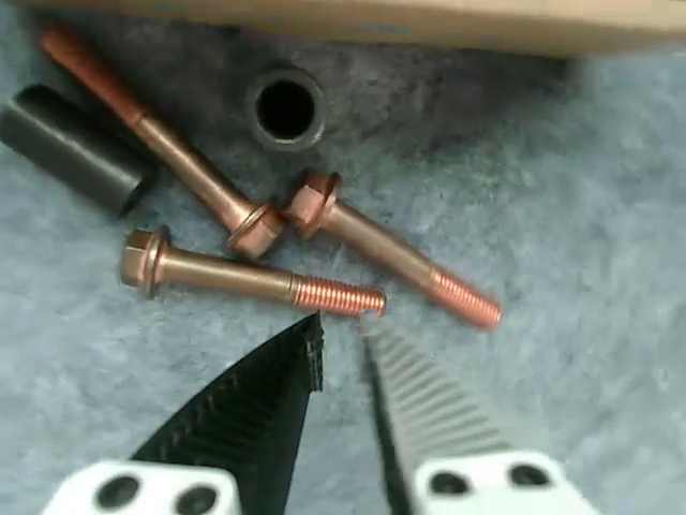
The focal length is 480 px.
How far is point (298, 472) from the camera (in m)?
0.166
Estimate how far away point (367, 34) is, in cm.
11.5
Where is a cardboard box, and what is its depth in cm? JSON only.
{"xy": [547, 27], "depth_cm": 9.0}
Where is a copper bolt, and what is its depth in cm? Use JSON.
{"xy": [255, 225], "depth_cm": 12.9}
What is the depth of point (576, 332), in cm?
15.8
